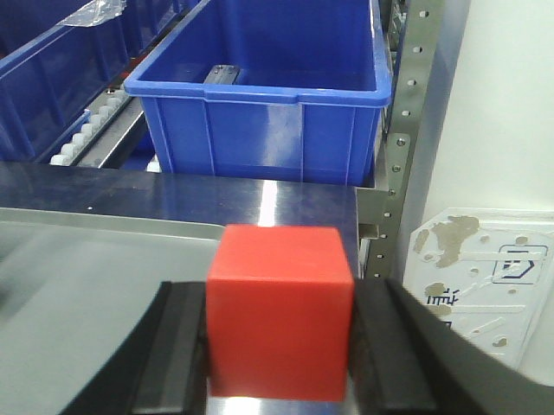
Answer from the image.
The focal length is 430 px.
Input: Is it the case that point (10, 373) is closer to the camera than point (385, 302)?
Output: No
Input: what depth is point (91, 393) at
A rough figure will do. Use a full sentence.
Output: The range from the camera to point (91, 393) is 75 mm.
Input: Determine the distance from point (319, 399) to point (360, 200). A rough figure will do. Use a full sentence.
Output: Point (319, 399) and point (360, 200) are 519 mm apart.
